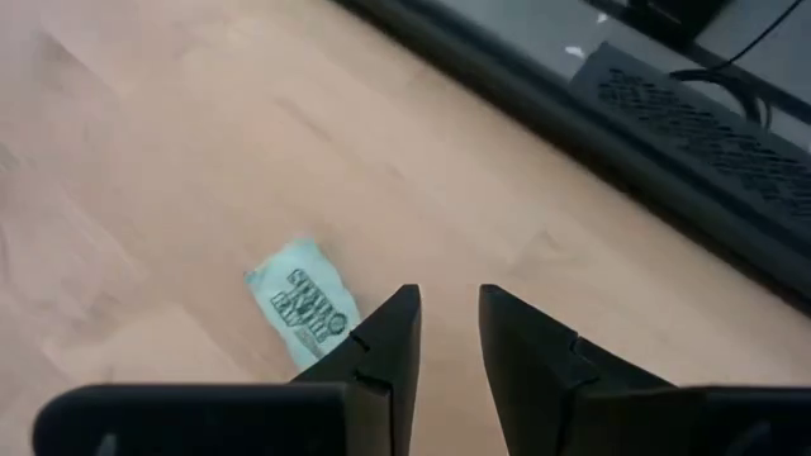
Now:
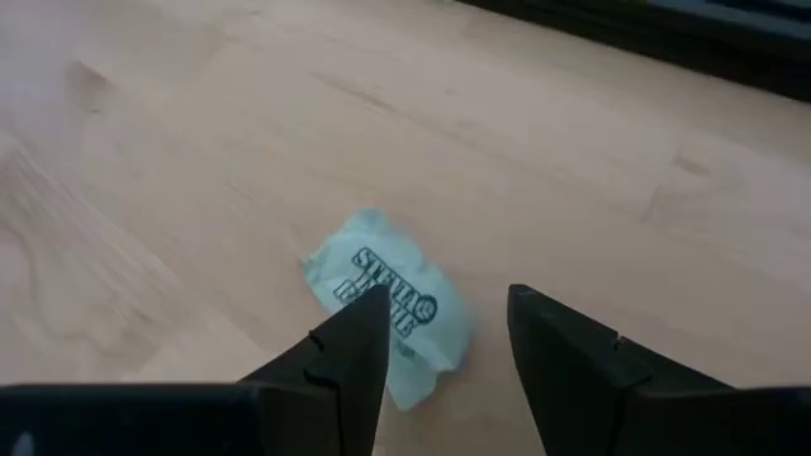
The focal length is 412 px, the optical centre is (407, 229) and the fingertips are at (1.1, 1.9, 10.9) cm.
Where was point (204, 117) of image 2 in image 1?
[171, 119]
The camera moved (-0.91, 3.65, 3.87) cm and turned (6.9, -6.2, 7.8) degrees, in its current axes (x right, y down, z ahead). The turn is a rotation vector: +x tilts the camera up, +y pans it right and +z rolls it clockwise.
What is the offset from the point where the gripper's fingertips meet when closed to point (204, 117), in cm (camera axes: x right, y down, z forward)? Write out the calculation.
In image 1: (171, 119)
Lens distortion: small
Without the rotation = (171, 119) rotated by (-6.9, 6.2, -7.8) degrees = (222, 203)
Disparity in y = 203 - 117 = 86 px
Pixels from centre = 203 - 229 = -26 px
Depth = (focal length * move down - pixels from centre * move ahead) / disparity = (412 * 3.65 - (-26) * 3.87) / 86 = (1503.8 - (-100.62)) / 86 = 1604.42 / 86 = 18.7 cm
Right of the camera = (x - centre x) * depth / focal length = (204 - 407) * 18.7 / 412 = -9.2 cm
Down from the camera = (y - centre y) * depth / focal length = (117 - 229) * 18.7 / 412 = -5.1 cm
Offset = (right, down, depth) - fingertips = (-9.2, -5.1, 18.7) - (1.1, 1.9, 10.9) = (-10.3, -7.0, 7.8) cm
Between the fingers? no
